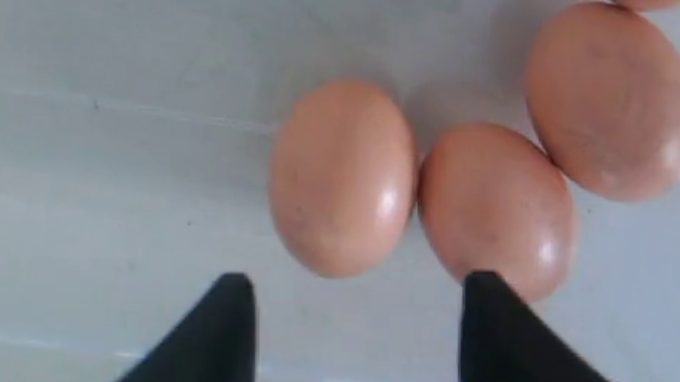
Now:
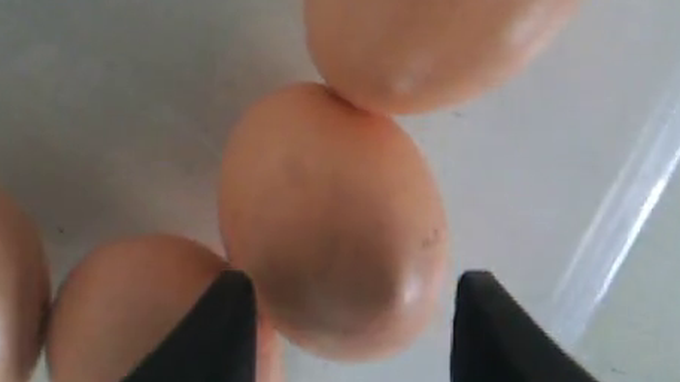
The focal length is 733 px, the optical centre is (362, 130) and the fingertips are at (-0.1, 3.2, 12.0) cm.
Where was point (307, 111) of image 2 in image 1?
[594, 13]
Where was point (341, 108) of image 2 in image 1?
[615, 10]
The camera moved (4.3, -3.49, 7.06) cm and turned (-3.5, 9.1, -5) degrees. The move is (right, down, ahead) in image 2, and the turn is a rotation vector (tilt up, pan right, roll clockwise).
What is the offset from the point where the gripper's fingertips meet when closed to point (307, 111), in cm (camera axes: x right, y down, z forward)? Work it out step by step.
Match in image 1: (594, 13)
Lens distortion: small
With the camera's turn undone = (594, 13) rotated by (3.5, -9.1, 5) degrees = (484, -13)
Parallax in x = 484 - 307 = 177 px
Pixels from centre = 484 - 362 = 122 px
Depth = (focal length · move right - pixels from centre · move ahead) / parallax = (733 · 4.3 - 122 · 7.06) / 177 = (3151.9 - 861.32) / 177 = 2290.58 / 177 = 12.9 cm
Right of the camera = (x - centre x) · depth / focal length = (307 - 362) · 12.9 / 733 = -1.0 cm
Down from the camera = (y - centre y) · depth / focal length = (111 - 130) · 12.9 / 733 = -0.3 cm
From the fingertips = (right, down, depth) - fingertips = (-1.0, -0.3, 12.9) - (-0.1, 3.2, 12.0) = (-0.9, -3.5, 0.9) cm
Would the fingertips close on that exact spot? no
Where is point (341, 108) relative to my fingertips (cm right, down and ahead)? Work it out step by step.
Match in image 1: (615, 10)
Lens distortion: small
With the camera's turn undone = (615, 10) rotated by (3.5, -9.1, 5) degrees = (504, -14)
Parallax in x = 504 - 341 = 163 px
Pixels from centre = 504 - 362 = 142 px
Depth = (focal length · move right - pixels from centre · move ahead) / parallax = (733 · 4.3 - 142 · 7.06) / 163 = (3151.9 - 1002.52) / 163 = 2149.38 / 163 = 13.2 cm
Right of the camera = (x - centre x) · depth / focal length = (341 - 362) · 13.2 / 733 = -0.4 cm
Down from the camera = (y - centre y) · depth / focal length = (108 - 130) · 13.2 / 733 = -0.4 cm
From the fingertips = (right, down, depth) - fingertips = (-0.4, -0.4, 13.2) - (-0.1, 3.2, 12.0) = (-0.3, -3.6, 1.2) cm
Would the fingertips close on that exact spot? no
